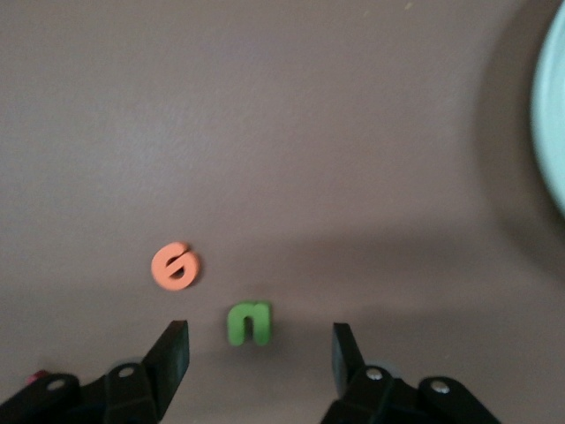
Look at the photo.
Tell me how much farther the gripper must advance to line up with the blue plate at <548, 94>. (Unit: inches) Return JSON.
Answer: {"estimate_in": 0.4}
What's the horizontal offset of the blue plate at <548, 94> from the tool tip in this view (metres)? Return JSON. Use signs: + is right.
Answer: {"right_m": 0.137}
